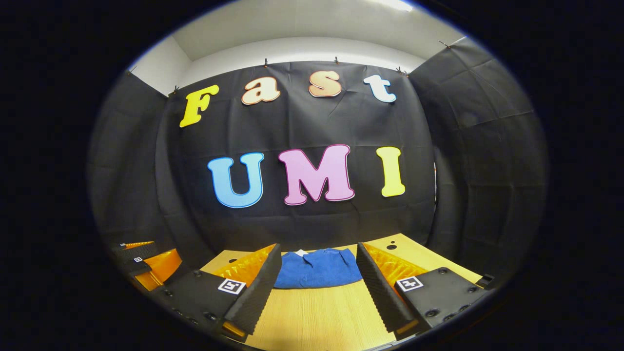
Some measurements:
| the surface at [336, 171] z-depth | 792 mm |
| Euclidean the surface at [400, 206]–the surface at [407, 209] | 68 mm |
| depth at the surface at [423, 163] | 819 mm |
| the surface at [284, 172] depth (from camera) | 786 mm |
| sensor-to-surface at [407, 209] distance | 829 mm |
